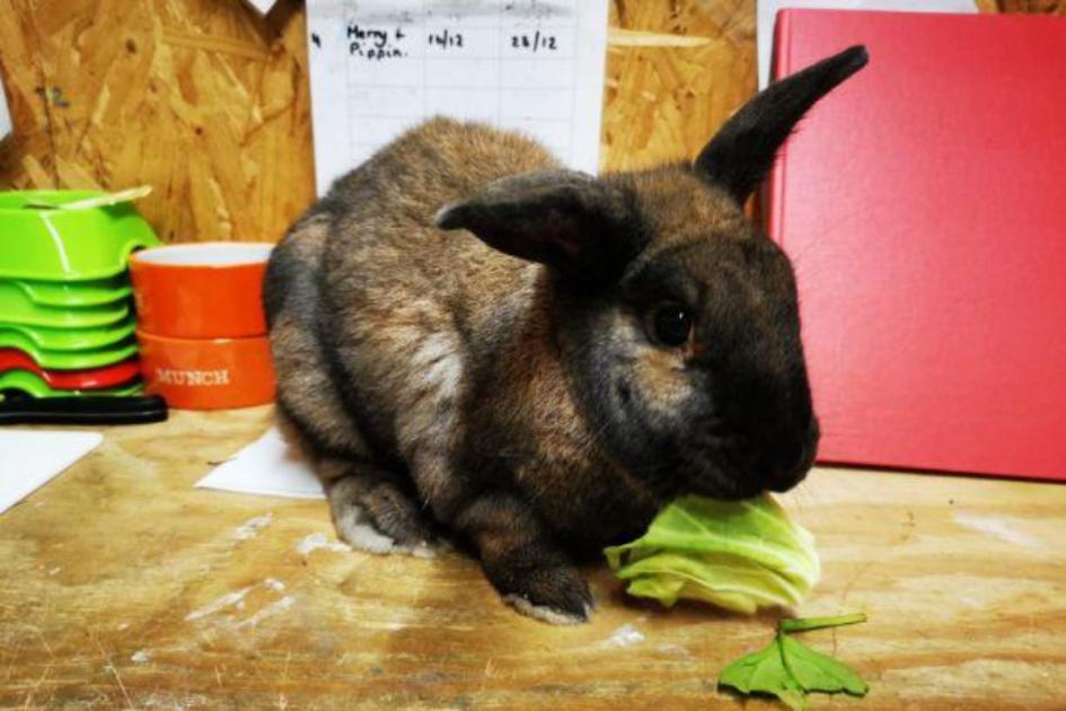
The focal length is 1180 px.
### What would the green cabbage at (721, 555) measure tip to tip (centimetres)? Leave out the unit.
9.5

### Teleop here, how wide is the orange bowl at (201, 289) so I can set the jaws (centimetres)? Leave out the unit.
8.1

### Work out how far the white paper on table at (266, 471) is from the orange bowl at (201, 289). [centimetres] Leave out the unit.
13.7

